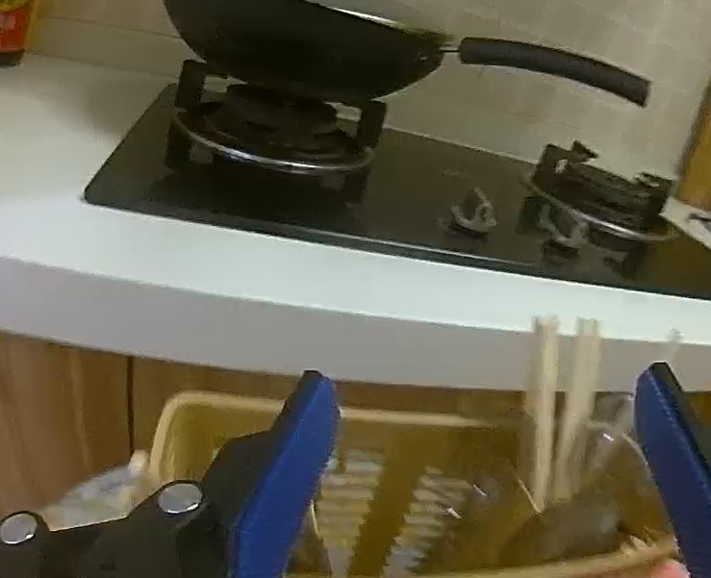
What distance separates pixel (406, 436) from the camera?
[A] 0.124 m [B] 0.389 m [C] 0.220 m

[C]

What is the true 3D distance from pixel (640, 94) to pixel (181, 279)?
[A] 0.116 m [B] 0.697 m [C] 0.383 m [D] 0.211 m

[C]

dist pixel (406, 436) to pixel (558, 135)?
[A] 0.872 m [B] 1.569 m

[A]

Which is farther out, pixel (558, 135) or pixel (559, 311)?
[A] pixel (558, 135) [B] pixel (559, 311)

[A]

Work out which of pixel (181, 279) and pixel (640, 94) is closer to the camera.
[A] pixel (640, 94) [B] pixel (181, 279)

[B]

